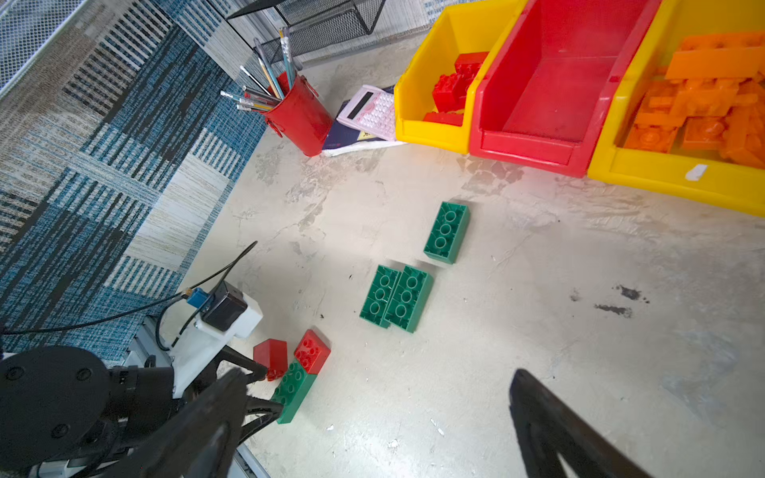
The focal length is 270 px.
In this wrist-camera shot, is the yellow bin near (683, 173) to the right or the left of the calculator?
Answer:
right
From the camera's view, to reach the green brick near (447, 233), which way must the yellow bin near (683, 173) travel horizontally?
Answer:
left
what vertical direction in the picture gets the gripper away from the yellow bin near (683, 173), down or up?
Answer:
down
In this wrist-camera image, is the yellow bin near (683, 173) closer to the camera than the calculator or farther from it?
Answer:
closer
Would a robot that picked up the green brick near (447, 233) and carried it to the calculator need to move it farther from the camera or closer to the camera?
Answer:
farther
